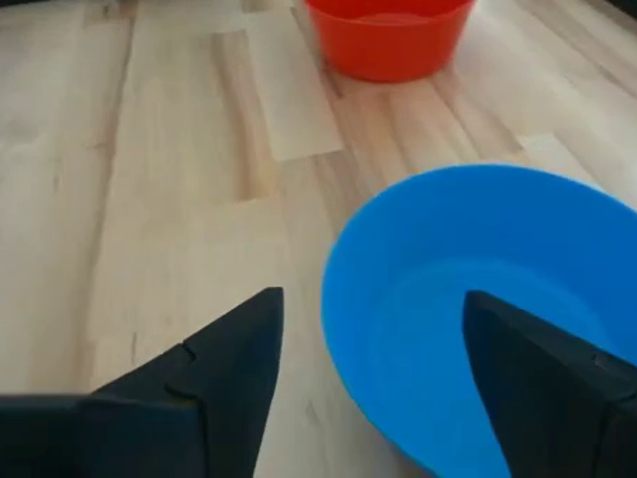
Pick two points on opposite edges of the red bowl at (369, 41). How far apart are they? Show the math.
Actual size ~ 9.4 cm
Edges: (315, 26), (463, 26)
Size in pixels = 463 - 315 = 148 px
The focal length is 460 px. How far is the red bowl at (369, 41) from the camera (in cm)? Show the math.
Distance = focal length * actual size / size in pixels = 460 * 9.4 / 148 = 29.2 cm
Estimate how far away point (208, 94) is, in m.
0.31
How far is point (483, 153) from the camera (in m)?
0.26
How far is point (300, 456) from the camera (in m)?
0.16
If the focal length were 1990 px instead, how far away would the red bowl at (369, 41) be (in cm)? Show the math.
Distance = focal length * actual size / size in pixels = 1990 * 9.4 / 148 = 126.4 cm
